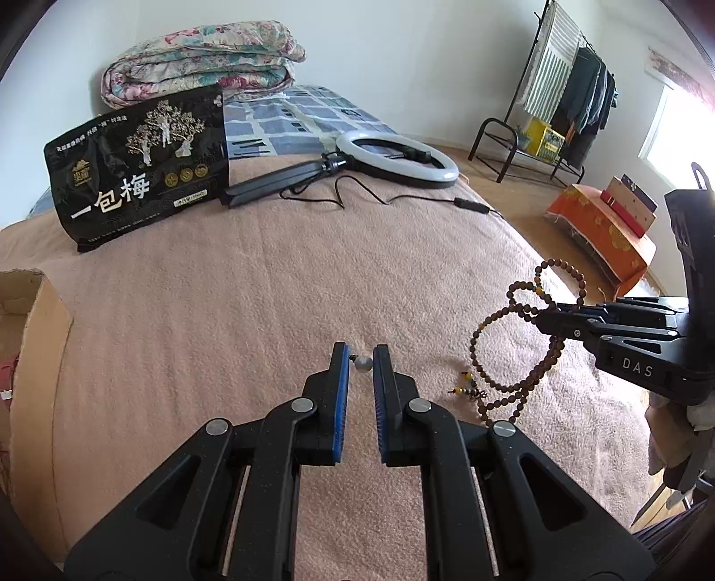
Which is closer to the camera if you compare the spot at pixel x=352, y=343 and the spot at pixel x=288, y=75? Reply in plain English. I'd say the spot at pixel x=352, y=343.
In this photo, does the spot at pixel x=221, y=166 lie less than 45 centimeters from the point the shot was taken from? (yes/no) Yes.
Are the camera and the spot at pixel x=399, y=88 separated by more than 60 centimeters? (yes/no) Yes.
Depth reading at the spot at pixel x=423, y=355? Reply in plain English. 22.5 centimeters.
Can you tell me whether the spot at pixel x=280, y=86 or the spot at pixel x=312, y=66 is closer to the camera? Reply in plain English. That would be the spot at pixel x=280, y=86.
